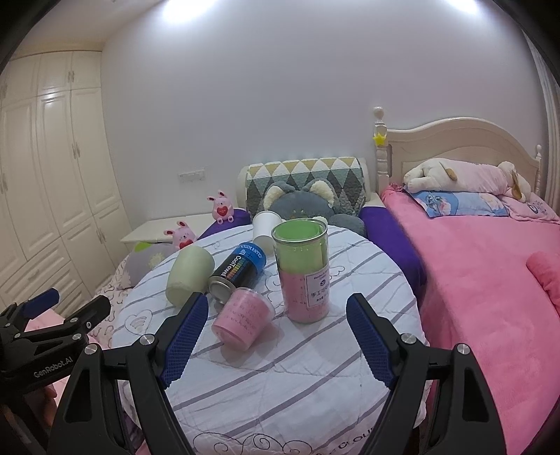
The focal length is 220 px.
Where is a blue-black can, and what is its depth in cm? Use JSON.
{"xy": [240, 271], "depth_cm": 33.6}
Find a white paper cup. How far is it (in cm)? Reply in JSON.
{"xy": [267, 220], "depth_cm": 48.6}
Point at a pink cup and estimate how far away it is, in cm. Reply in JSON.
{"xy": [247, 312], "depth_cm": 25.5}
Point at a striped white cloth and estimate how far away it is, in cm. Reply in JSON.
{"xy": [304, 391], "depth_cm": 19.1}
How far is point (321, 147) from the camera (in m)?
1.18
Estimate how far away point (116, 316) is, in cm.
88.6
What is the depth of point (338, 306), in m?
0.30
